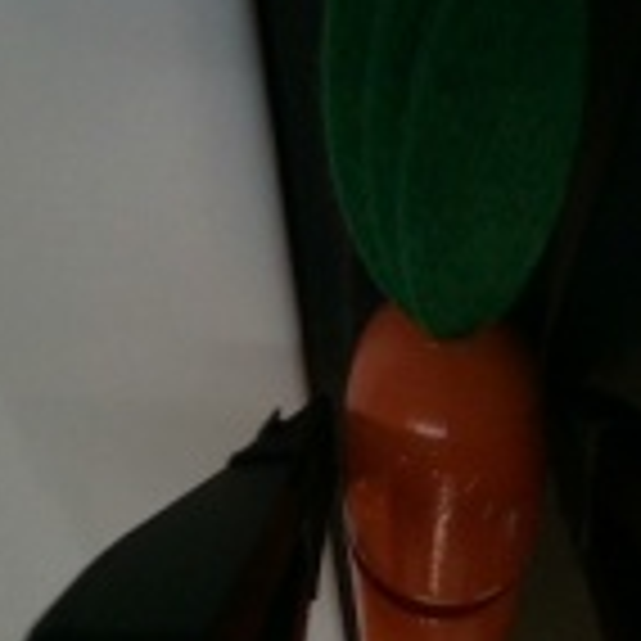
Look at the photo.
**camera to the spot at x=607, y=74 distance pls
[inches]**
4.4 inches or so.

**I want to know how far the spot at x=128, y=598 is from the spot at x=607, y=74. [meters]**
Somewhere around 0.091 meters.

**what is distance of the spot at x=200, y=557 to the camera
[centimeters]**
Around 8.8 centimeters.

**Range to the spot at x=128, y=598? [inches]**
That's 3.2 inches.

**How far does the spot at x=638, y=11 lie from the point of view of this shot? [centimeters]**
10.5 centimeters from the camera.

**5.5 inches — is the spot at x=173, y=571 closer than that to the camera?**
Yes.

